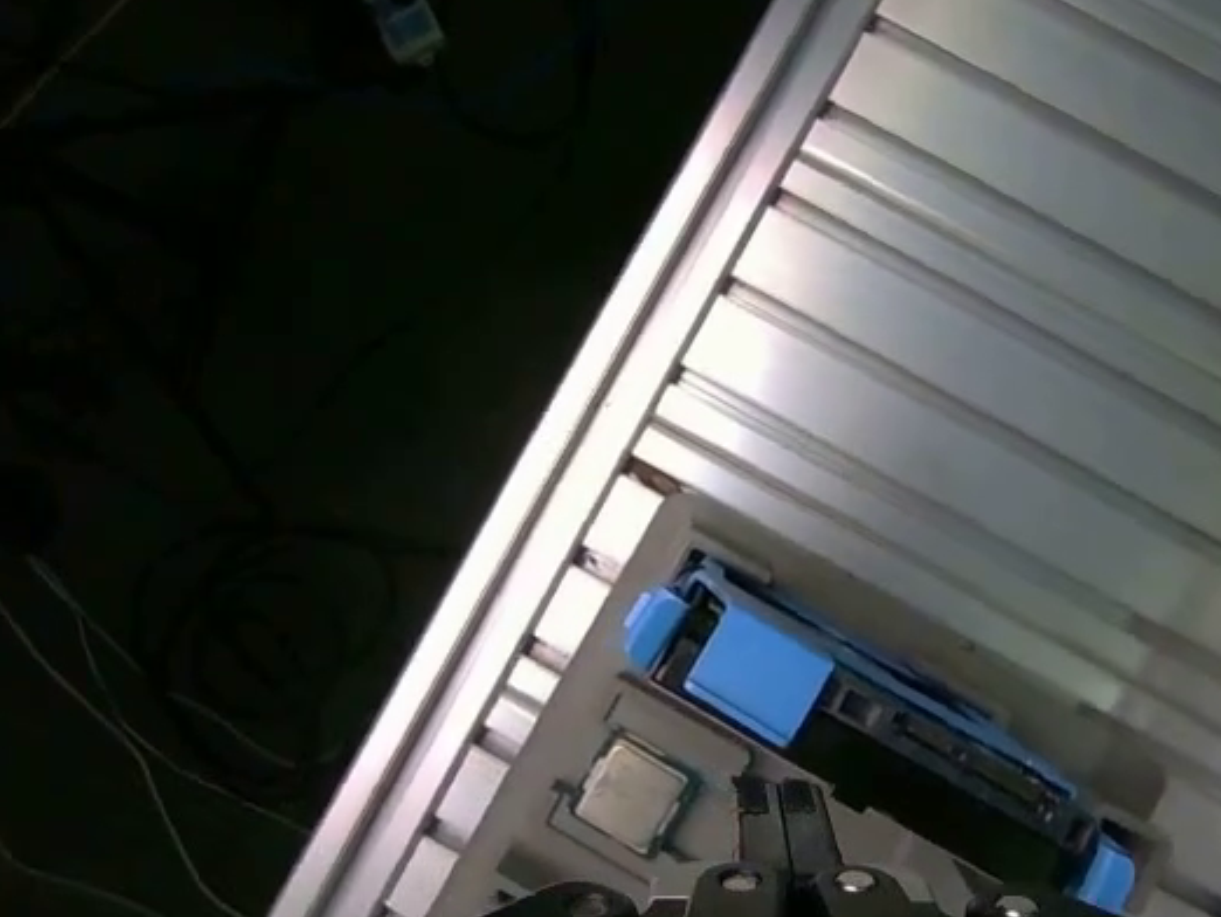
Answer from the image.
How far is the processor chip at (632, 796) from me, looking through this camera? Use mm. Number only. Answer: 335
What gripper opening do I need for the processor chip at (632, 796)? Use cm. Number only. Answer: 3.4
